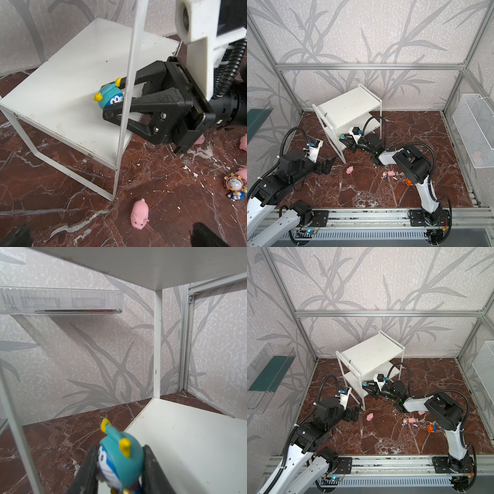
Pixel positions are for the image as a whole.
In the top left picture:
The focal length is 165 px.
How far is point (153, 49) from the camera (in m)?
0.324
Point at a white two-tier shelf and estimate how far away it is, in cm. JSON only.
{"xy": [60, 94], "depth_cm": 25.8}
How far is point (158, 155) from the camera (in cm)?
39.2
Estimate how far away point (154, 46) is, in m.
0.329
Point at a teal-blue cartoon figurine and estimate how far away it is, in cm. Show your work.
Position in the image: (106, 96)
Edges: (105, 85), (114, 103)
Size in pixels = sqrt((114 - 105)^2 + (103 - 85)^2) = 20 px
Actual size ≈ 2.0 cm
Distance = focal length * actual size / size in pixels = 165 * 2.0 / 20 = 16.5 cm
